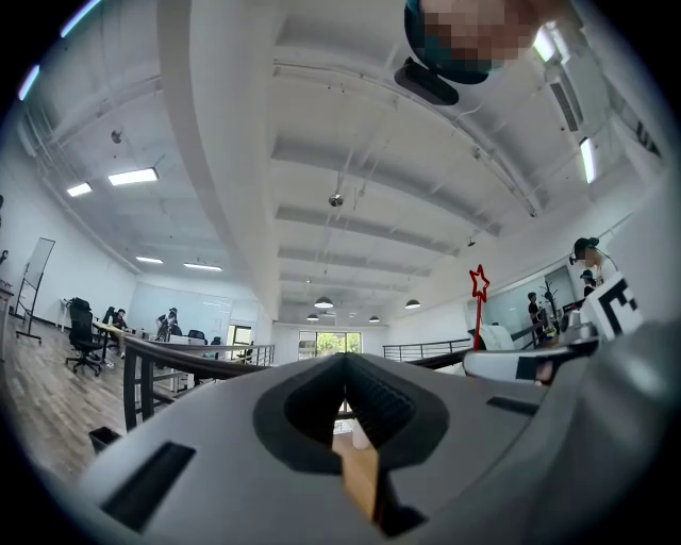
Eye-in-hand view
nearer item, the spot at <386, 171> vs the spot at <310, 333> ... the spot at <386, 171>
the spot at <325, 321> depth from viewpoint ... 624 centimeters
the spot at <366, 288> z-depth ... 589 centimeters
